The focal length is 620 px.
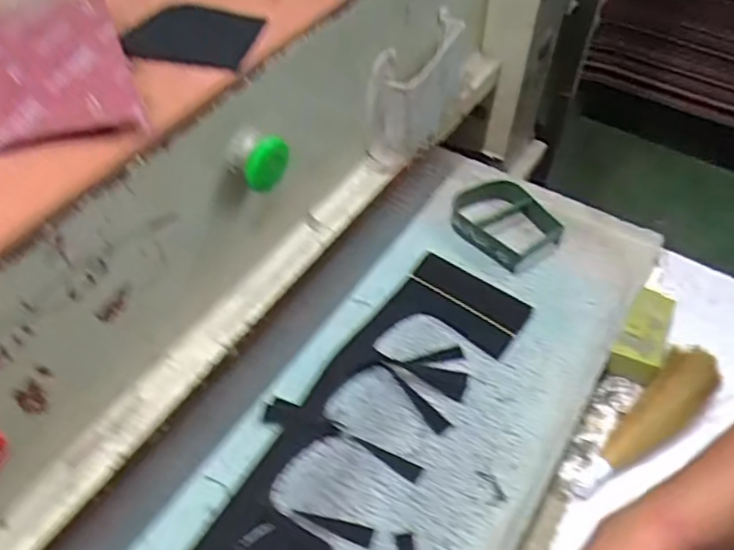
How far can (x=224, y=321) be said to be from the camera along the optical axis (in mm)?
475

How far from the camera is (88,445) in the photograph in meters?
0.409

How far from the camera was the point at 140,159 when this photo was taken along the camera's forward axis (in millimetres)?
343

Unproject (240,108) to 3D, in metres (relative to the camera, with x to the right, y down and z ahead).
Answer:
(-0.081, -0.107, 0.398)

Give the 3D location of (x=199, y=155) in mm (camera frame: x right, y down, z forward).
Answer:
(-105, -75, 389)

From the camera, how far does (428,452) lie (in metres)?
0.528

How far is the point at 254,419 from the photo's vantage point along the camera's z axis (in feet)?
1.773

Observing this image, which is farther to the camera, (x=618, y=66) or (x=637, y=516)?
(x=618, y=66)

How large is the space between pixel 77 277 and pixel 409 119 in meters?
0.339

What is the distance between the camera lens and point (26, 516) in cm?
38.1

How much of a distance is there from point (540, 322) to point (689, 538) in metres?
0.303

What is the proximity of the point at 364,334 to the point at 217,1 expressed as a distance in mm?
317

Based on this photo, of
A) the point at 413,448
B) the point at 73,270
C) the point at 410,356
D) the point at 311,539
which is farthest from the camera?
the point at 410,356

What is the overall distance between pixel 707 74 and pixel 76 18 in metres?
2.409

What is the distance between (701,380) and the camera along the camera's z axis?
57.0 cm

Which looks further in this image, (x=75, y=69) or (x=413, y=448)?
(x=413, y=448)

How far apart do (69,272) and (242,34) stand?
225mm

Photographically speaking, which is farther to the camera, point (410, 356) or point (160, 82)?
point (410, 356)

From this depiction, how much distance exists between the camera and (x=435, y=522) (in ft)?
1.614

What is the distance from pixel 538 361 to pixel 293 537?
0.889 ft

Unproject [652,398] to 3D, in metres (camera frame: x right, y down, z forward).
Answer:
(0.261, 0.113, 0.567)

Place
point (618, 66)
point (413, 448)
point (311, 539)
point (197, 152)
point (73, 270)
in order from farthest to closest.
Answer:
1. point (618, 66)
2. point (413, 448)
3. point (311, 539)
4. point (197, 152)
5. point (73, 270)

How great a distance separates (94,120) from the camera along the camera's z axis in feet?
1.195
